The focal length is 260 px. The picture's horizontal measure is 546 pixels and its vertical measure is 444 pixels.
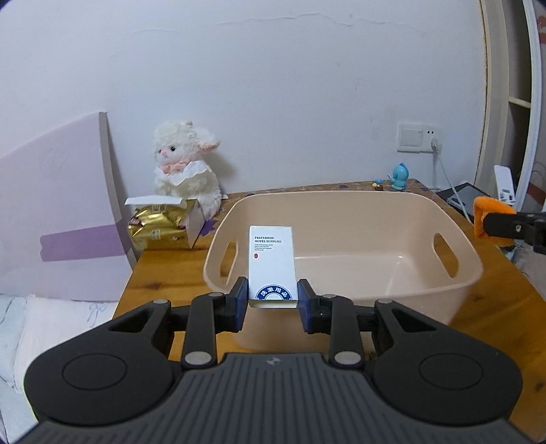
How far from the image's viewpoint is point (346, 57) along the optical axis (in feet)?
1.719

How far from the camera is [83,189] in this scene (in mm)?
532

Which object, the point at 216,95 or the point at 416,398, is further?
the point at 216,95

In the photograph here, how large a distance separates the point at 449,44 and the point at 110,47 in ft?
3.134

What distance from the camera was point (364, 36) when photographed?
493mm

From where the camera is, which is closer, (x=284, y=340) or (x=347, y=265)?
(x=284, y=340)

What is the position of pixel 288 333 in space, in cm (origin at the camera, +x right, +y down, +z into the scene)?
(1.5, 11.0, 23.6)

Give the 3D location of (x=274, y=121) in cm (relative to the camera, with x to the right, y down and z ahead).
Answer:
(0.2, -24.9, 59.8)

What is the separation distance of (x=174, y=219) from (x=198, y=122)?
0.873ft

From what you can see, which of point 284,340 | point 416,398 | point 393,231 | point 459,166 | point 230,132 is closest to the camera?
point 416,398

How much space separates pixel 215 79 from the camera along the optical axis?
0.528m

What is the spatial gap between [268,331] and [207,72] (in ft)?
1.845

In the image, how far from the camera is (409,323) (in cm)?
8.0

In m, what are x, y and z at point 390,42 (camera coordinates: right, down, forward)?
(0.311, -0.479, 0.499)

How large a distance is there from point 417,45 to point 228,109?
56.5 cm

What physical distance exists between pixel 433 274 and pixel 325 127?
1.488 ft

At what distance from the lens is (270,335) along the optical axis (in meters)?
0.243

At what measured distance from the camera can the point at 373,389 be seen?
47mm

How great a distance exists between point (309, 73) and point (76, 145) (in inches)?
24.68

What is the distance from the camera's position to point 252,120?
592 millimetres

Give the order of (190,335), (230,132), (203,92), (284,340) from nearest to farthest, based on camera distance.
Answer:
1. (190,335)
2. (284,340)
3. (203,92)
4. (230,132)

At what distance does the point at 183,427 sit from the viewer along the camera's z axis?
0.036m

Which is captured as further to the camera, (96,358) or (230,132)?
(230,132)
